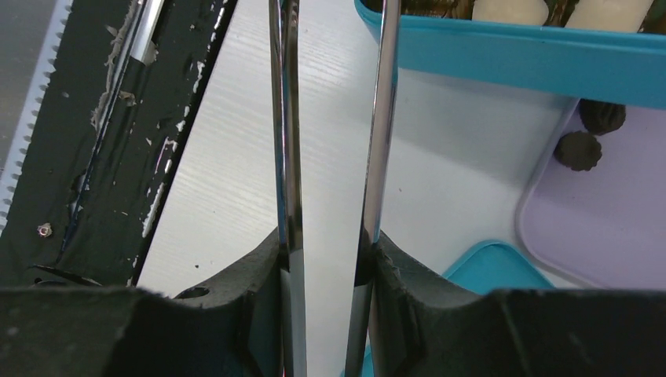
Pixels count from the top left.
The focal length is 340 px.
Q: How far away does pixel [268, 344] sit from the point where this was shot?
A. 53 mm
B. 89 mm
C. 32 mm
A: B.
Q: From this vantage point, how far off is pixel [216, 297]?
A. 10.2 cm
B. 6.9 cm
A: B.
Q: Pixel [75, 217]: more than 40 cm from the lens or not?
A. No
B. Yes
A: A.
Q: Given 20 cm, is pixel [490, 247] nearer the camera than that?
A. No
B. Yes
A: A.
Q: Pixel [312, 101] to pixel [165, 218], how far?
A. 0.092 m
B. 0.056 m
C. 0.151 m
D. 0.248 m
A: C.
